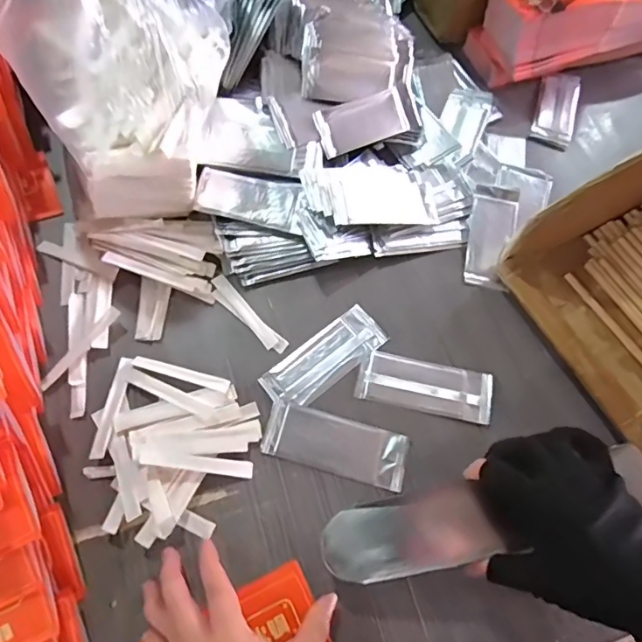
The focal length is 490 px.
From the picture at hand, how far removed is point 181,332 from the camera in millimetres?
460

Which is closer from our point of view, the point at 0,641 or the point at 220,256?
the point at 0,641

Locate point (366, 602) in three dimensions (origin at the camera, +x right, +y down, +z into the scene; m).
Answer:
(0.035, 0.221, 0.384)

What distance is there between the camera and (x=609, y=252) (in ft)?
1.671

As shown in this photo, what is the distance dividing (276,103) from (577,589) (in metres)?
0.488

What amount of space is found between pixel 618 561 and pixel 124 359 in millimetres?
407

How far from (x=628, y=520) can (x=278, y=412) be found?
0.270 m

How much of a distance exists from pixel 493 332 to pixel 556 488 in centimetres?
18.7

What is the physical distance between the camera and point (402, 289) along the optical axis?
49.8 cm

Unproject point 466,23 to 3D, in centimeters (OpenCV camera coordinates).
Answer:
(18.5, -37.8, 62.1)

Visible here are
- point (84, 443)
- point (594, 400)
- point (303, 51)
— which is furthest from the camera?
point (303, 51)

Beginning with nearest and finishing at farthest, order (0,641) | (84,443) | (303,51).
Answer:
(0,641) < (84,443) < (303,51)

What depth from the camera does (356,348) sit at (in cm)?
46.6

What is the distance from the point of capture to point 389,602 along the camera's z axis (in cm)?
38.4

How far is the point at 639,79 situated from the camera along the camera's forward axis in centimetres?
66.8

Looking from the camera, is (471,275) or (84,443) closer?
(84,443)

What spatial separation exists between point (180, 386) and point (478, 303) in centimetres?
30.1

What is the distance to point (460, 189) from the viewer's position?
1.780 ft

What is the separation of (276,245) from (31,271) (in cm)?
23.1

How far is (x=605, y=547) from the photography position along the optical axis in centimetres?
31.4

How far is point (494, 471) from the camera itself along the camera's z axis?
349 millimetres

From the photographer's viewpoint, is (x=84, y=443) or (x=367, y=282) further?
(x=367, y=282)

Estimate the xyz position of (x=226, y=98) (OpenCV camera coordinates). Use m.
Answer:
(-0.105, -0.246, 0.542)
